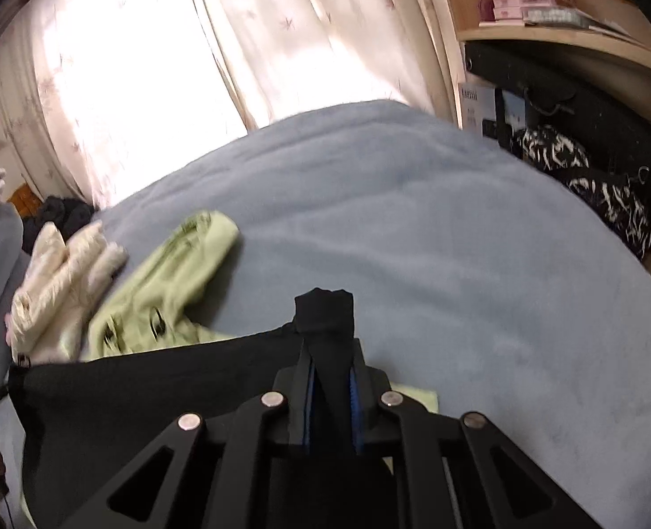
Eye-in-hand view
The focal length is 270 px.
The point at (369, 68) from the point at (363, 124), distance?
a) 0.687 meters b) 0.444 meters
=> b
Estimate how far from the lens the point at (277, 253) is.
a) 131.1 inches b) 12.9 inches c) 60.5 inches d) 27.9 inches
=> b
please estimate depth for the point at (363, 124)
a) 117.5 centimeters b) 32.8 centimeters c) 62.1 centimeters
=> c
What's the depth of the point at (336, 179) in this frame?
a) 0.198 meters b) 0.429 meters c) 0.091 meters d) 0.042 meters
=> b
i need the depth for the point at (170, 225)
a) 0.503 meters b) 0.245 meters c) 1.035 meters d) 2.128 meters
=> a
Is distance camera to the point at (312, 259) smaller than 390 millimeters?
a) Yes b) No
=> a
